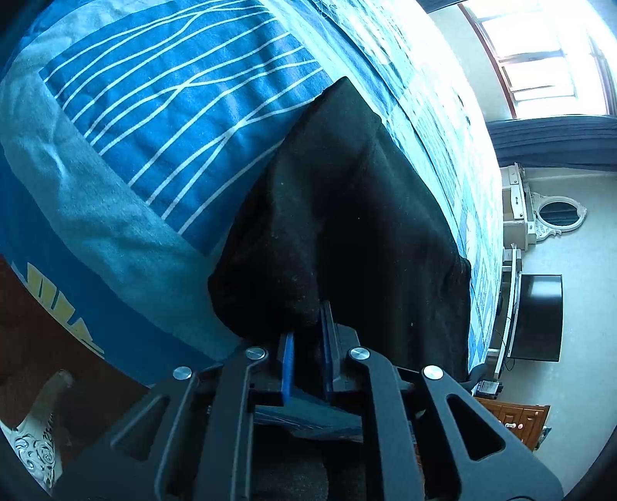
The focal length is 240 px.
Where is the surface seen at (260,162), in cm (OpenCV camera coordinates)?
(-2.4, -4.4, 11.5)

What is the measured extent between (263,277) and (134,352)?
0.078 m

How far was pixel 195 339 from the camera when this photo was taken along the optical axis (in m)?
0.100

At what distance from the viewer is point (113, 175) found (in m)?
0.069

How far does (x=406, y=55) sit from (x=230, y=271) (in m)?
0.442

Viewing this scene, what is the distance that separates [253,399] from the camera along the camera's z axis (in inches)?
2.40

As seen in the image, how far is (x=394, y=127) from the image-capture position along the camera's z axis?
0.210m

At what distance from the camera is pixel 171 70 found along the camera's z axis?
0.079m

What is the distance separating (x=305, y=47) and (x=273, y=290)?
0.178 m

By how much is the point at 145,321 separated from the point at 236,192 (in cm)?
7.6

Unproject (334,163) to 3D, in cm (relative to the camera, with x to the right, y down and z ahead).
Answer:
(1.4, -4.7, 12.3)

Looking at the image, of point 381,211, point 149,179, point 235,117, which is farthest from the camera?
point 381,211

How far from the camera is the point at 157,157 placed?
0.265 ft

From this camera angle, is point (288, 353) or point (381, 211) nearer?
point (288, 353)

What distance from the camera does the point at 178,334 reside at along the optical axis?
96mm

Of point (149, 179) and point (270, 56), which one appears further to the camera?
point (270, 56)

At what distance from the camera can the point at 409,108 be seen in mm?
243
